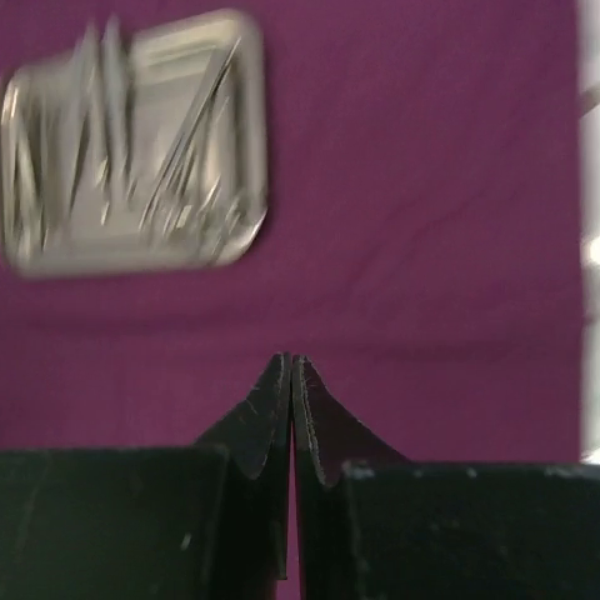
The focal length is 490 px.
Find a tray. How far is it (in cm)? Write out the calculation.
Position in the image: (131, 149)
Opposite edges: (125, 48), (135, 270)
Span in pixels = sqrt((135 - 125)**2 + (270 - 48)**2) = 222 px
Physical span ~ 17.0 cm
Distance = focal length * physical span / span in pixels = 490 * 17.0 / 222 = 37.5 cm
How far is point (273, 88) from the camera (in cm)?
32.8
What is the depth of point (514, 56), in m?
0.27
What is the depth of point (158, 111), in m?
0.36
